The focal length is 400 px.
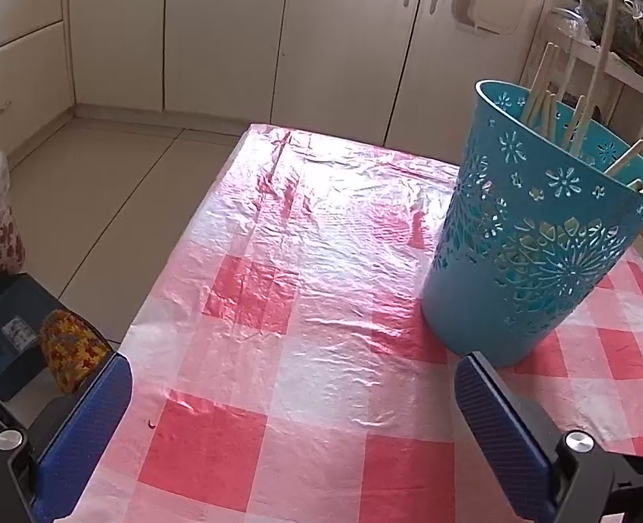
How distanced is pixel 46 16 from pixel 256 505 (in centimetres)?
135.4

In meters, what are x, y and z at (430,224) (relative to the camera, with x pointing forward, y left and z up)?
(0.359, -0.100, 0.034)

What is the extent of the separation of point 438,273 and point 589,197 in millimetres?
118

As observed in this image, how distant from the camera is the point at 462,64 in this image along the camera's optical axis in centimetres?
100.4

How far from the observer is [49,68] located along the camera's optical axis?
3.103 feet

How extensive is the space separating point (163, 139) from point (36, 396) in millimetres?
907

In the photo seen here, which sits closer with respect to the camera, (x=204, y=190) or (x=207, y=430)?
(x=207, y=430)

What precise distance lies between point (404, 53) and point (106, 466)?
1.149 m

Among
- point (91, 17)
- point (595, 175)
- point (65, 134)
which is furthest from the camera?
point (65, 134)

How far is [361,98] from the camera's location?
1122 mm

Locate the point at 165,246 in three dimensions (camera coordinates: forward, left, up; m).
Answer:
(0.867, 0.354, 0.032)

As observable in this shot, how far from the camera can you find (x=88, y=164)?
3.394 feet

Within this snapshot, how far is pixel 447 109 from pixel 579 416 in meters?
1.068

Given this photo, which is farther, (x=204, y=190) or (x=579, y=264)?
(x=204, y=190)

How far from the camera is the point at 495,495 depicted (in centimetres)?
18.4

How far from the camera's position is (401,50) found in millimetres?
1004

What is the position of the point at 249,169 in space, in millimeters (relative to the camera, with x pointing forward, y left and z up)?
(356, 65, 84)

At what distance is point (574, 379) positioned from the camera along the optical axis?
254 millimetres

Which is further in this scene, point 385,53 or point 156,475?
point 385,53

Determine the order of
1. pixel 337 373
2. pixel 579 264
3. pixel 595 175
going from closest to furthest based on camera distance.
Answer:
pixel 595 175 < pixel 579 264 < pixel 337 373

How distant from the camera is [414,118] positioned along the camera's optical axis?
1146 millimetres

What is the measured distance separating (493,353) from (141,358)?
0.712 feet

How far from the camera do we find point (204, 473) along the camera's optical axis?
0.169 meters
